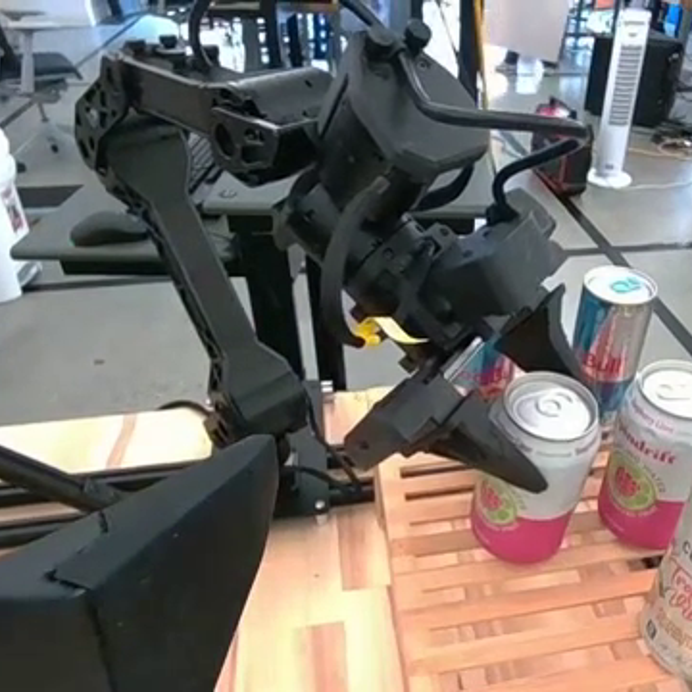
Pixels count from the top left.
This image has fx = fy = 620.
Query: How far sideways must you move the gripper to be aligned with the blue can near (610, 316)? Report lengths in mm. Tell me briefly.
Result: 111mm to the right.
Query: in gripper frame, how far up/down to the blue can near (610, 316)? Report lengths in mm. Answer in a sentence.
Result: Shift 78mm down.
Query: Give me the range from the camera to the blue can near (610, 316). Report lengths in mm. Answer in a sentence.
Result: Its depth is about 440mm.
